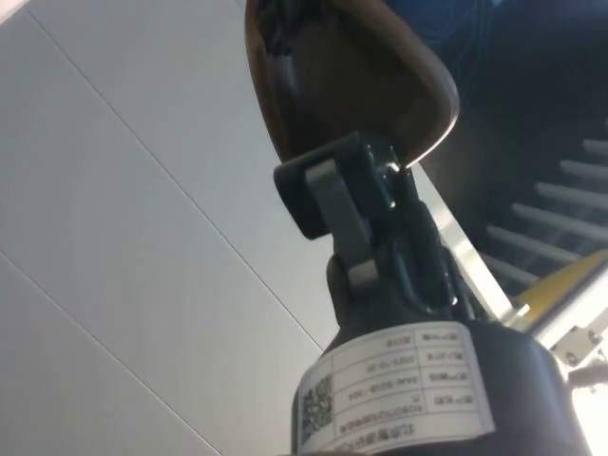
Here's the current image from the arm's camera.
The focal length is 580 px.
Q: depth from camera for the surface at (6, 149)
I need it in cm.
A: About 130.3 centimeters.
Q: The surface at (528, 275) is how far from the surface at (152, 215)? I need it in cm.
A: Approximately 163.5 centimeters.
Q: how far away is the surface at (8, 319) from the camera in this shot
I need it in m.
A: 1.429 meters, roughly.
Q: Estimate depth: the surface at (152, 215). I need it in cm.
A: The depth is 145.0 centimeters.
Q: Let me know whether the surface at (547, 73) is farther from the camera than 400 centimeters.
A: no
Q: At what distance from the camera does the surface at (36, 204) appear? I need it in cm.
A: Roughly 136.5 centimeters.
